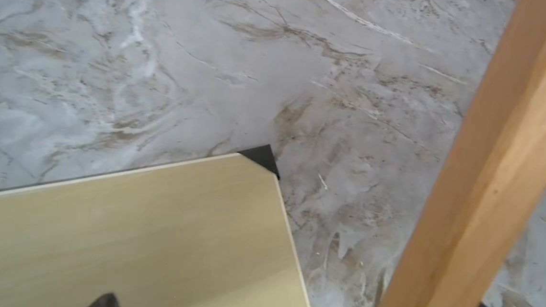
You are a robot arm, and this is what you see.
Query: Is the hinged back leg near (527, 124) less than 0.19 m away from the gripper tips or not? (Y/N)
Result: Y
